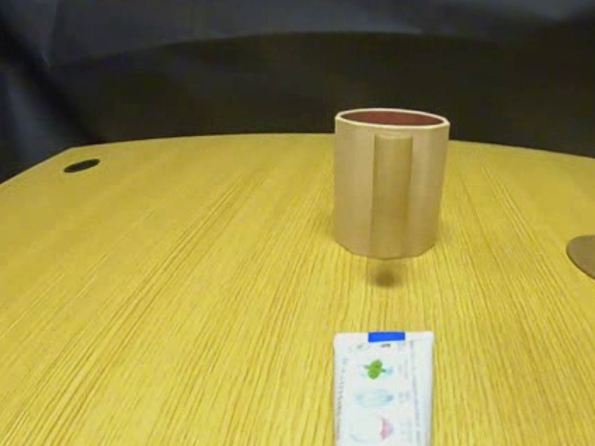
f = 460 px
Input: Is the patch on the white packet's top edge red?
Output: No, the patch on the packet's top edge is blue.
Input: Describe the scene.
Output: A tan mug with a reddish inside stands on a wood-grain table, its handle facing the camera. A white packet with a blue patch and small colored pictures lies in front of it. The background is dark.
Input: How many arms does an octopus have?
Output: Eight arms
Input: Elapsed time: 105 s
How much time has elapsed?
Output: The elapsed time is 105 s.
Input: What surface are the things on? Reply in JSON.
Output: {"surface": "wood-grain table"}
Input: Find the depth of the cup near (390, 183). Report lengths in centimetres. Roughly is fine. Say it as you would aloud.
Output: twenty-five centimetres
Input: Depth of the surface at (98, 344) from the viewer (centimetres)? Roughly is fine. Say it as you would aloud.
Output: twenty-two centimetres
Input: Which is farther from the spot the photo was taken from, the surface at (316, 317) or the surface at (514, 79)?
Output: the surface at (514, 79)
